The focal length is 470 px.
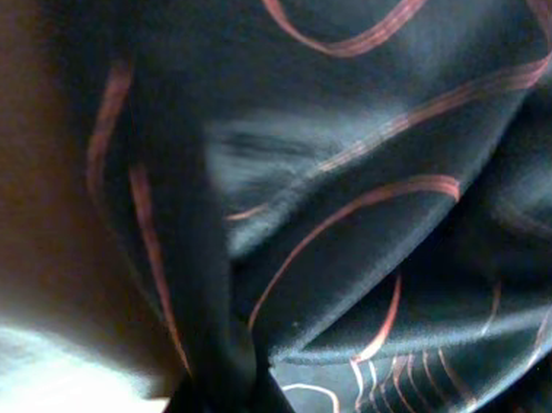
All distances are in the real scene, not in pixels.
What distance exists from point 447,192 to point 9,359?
0.102 metres

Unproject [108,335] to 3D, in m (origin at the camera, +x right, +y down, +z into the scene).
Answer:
(-0.031, 0.024, 0.084)

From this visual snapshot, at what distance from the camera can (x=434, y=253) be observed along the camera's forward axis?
131mm

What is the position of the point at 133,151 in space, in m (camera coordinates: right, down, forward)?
(-0.025, -0.010, 0.081)

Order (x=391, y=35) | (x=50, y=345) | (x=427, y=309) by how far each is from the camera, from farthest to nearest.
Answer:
(x=427, y=309) → (x=391, y=35) → (x=50, y=345)

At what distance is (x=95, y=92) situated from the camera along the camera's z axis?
0.244ft

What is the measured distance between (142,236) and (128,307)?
1.4cm

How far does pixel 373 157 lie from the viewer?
4.38 inches

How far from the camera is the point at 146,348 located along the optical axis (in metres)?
0.088

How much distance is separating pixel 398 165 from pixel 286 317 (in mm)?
44

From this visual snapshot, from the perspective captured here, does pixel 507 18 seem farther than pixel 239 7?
Yes

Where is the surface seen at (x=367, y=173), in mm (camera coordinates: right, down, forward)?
(21, -7, 111)

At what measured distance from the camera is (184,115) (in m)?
0.085

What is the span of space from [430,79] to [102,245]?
84 mm

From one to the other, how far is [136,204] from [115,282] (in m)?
0.015

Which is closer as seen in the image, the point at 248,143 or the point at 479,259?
the point at 248,143

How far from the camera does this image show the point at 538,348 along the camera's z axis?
161mm

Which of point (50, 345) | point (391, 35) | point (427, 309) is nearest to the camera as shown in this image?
point (50, 345)

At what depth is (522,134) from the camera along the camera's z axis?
0.136m

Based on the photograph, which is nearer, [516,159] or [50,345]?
[50,345]

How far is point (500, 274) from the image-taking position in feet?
0.452

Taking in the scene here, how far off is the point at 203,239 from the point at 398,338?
62 mm

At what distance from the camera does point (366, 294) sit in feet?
0.387
